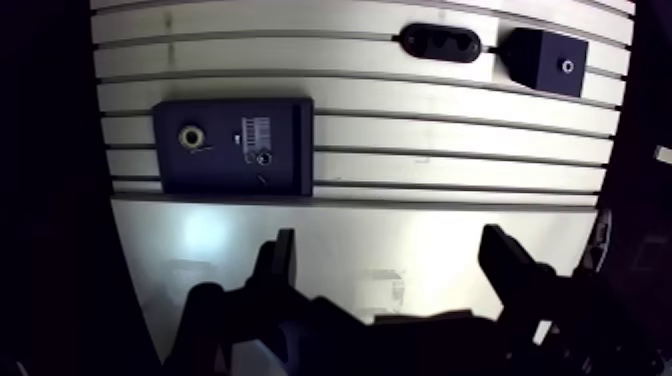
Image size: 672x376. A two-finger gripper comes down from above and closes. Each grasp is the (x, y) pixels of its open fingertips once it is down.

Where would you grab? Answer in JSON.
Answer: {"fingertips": [[233, 118], [234, 88]]}

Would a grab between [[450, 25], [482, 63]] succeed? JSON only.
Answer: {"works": false, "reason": "slips"}

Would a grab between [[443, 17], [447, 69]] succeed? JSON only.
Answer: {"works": true}

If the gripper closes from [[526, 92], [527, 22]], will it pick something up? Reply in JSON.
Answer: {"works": true}

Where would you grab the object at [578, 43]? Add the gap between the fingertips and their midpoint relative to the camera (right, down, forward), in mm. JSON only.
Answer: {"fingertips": [[552, 27], [556, 96]], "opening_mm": 90, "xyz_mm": [294, -163, 399]}

